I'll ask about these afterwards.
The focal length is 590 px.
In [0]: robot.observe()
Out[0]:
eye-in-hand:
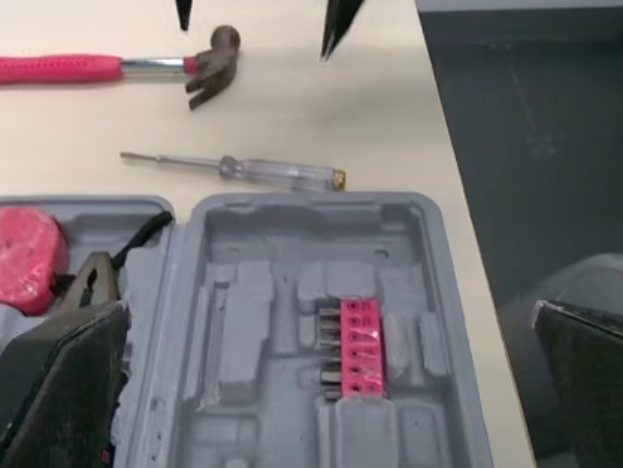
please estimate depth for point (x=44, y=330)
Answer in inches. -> Point (x=44, y=330) sits about 3.1 in away.
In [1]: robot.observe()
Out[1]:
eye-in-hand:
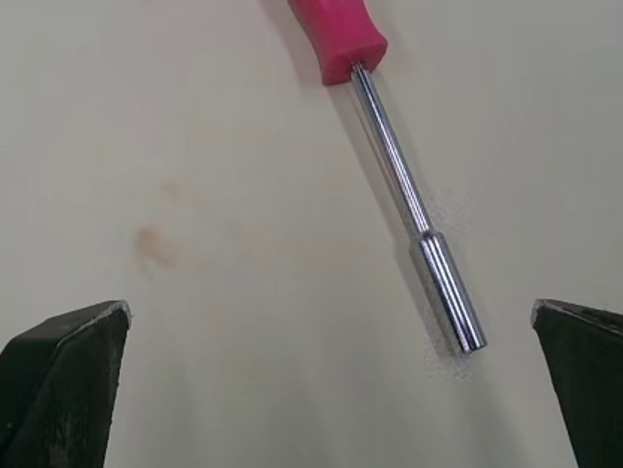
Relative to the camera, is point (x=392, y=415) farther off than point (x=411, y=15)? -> no
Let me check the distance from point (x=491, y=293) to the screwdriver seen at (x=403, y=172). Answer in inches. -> Close to 1.7 in.
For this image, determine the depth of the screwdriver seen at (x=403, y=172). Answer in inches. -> Its depth is about 6.5 in.
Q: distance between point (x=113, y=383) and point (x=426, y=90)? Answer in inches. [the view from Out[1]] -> About 5.2 in.
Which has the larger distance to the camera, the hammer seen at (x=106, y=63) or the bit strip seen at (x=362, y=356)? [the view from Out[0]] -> The hammer is further away.
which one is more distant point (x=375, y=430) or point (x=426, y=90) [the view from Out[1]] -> Point (x=426, y=90) is further.
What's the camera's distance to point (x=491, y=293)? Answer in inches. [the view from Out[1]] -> It's 6.5 in away.
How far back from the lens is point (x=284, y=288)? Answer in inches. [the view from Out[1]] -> The depth is 6.1 in.
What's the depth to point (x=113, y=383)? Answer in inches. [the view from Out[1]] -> That's 3.6 in.
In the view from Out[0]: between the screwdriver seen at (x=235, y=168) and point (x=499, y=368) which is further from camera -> The screwdriver seen at (x=235, y=168), it's more distant.
